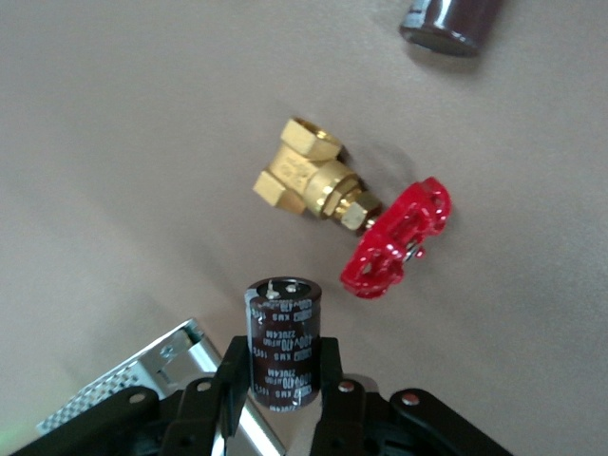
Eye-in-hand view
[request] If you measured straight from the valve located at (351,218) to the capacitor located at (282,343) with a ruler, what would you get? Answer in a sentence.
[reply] In the real scene, the valve located at (351,218) and the capacitor located at (282,343) are separated by 53 millimeters, point to point.
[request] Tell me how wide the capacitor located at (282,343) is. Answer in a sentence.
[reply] The width of the capacitor located at (282,343) is 28 millimeters.
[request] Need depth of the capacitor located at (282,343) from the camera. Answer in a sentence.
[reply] The camera sees the capacitor located at (282,343) at a depth of 138 millimeters.
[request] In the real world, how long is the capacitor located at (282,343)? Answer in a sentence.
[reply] At its longest, the capacitor located at (282,343) measures roughly 53 millimeters.
